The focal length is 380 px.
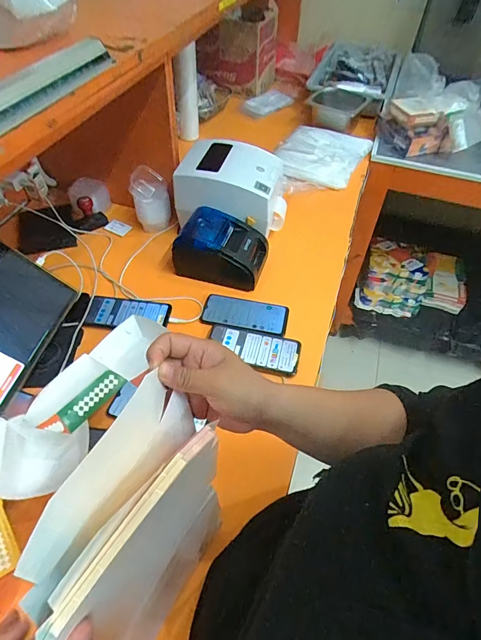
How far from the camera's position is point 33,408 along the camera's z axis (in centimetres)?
56.4

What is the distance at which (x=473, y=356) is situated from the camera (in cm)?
152.3

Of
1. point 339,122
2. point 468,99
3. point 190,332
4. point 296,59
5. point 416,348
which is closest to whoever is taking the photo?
point 190,332

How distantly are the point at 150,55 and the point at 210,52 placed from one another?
0.865 meters

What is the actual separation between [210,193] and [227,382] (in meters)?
0.581

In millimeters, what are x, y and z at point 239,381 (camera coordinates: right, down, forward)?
(-1, 54, 332)

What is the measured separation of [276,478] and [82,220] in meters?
0.749

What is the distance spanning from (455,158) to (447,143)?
5.1 centimetres

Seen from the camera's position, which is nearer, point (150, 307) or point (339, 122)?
point (150, 307)

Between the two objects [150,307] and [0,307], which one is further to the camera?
[150,307]

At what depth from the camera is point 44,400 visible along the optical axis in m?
0.574

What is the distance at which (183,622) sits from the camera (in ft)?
1.484

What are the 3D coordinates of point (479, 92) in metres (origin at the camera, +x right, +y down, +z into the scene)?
(0.692, -0.662, 1.097)

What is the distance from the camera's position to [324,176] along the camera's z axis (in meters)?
1.033

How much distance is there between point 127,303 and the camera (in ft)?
2.446

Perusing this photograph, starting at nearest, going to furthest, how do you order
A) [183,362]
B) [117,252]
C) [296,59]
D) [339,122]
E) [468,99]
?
[183,362] < [117,252] < [468,99] < [339,122] < [296,59]

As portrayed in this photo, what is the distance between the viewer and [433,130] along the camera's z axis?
3.642 ft

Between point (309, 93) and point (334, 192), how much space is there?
19.11 inches

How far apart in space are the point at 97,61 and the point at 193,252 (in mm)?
342

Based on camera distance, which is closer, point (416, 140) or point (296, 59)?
point (416, 140)

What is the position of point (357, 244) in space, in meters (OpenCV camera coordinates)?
(0.425, -0.275, 1.377)

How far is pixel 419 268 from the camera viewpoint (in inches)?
62.62

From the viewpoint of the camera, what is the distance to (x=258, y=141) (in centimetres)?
136.4
